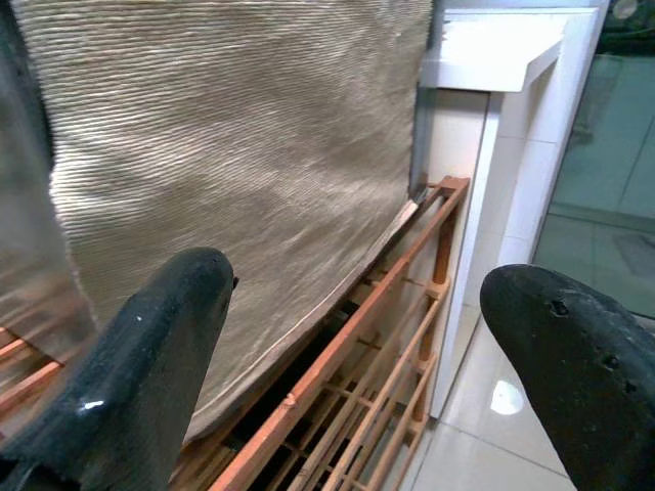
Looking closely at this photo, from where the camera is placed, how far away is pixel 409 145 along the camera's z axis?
0.39m

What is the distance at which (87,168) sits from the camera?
139 millimetres

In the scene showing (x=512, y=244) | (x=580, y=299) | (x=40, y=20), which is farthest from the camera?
(x=512, y=244)

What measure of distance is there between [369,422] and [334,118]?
1.160ft

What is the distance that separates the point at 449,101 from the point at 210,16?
45.2cm

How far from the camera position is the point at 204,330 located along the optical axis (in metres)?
0.08

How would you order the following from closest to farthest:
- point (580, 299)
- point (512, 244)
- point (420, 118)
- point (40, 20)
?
point (580, 299) → point (40, 20) → point (420, 118) → point (512, 244)

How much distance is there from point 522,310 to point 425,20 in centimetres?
32.6

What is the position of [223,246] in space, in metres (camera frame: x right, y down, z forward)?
(-0.049, 0.003, 0.193)

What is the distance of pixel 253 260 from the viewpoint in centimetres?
21.5

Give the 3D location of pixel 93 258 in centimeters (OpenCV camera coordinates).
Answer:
(-8.5, 0.7, 14.9)

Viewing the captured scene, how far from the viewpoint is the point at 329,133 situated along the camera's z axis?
0.25 meters

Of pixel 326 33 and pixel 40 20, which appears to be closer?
pixel 40 20

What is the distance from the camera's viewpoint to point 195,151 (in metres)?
0.17

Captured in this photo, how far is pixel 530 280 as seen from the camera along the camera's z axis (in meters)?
0.08

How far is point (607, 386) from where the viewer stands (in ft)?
0.21

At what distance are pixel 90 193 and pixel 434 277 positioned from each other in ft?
1.92

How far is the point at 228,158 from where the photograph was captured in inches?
7.13

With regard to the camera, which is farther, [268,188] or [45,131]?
[268,188]

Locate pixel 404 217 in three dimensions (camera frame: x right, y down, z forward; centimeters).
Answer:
(7.9, -2.2, 41.2)

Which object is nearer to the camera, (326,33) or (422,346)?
(326,33)

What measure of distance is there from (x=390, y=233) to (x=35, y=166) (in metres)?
0.29

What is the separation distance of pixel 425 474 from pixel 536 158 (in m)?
0.72
